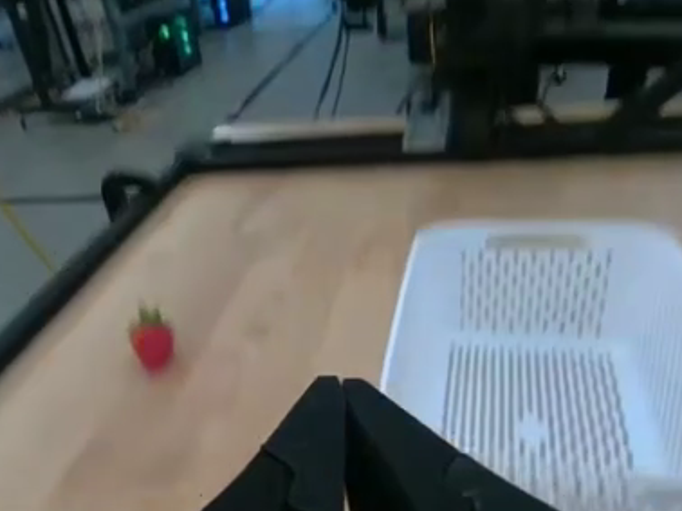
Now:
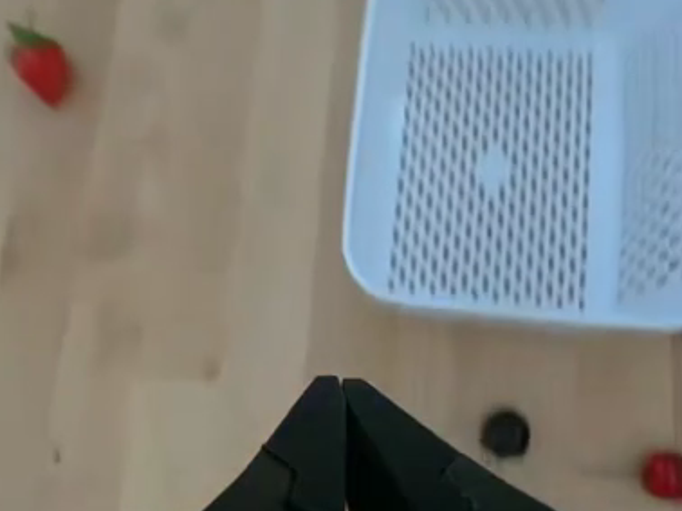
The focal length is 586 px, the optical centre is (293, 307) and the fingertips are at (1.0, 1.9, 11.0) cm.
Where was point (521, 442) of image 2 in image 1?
out of view
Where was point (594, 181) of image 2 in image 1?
[633, 445]
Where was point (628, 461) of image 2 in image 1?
out of view
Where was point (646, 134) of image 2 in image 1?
[675, 410]
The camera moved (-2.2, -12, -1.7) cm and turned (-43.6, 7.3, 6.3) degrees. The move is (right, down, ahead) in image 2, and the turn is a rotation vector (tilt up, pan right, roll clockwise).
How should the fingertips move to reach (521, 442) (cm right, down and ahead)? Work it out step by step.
In image 1: out of view, so can't triangulate
Depth ≈ 28.1 cm
Right of the camera = (x - centre x) · depth / focal length = (521 - 293) · 28.1 / 586 = 10.9 cm
Down from the camera = (y - centre y) · depth / focal length = (442 - 307) · 28.1 / 586 = 6.5 cm
From the fingertips = (right, down, depth) - fingertips = (10.9, 6.5, 28.1) - (1.0, 1.9, 11.0) = (9.9, 4.6, 17.1) cm
If I closed now, would that point be between the fingertips? no
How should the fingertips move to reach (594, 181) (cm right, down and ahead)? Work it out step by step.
In image 1: (633, 445)
Lens distortion: small
Without the rotation = (633, 445) rotated by (43.6, -7.3, -6.3) degrees = (566, -70)
Shift in y = -70 - 181 = -251 px
Pixels from centre = -70 - 307 = -377 px
Depth = (focal length · move down - pixels from centre · move ahead) / shift = (586 · (-12) - (-377) · (-1.7)) / (-251) = (-7032 - 640.9) / (-251) = -7672.9 / (-251) = 30.6 cm
Right of the camera ≈ 15.9 cm
Down from the camera ≈ -6.6 cm
From the fingertips = (right, down, depth) - fingertips = (15.9, -6.6, 30.6) - (1.0, 1.9, 11.0) = (14.9, -8.5, 19.6) cm
If I closed now, would that point be between the fingertips? no
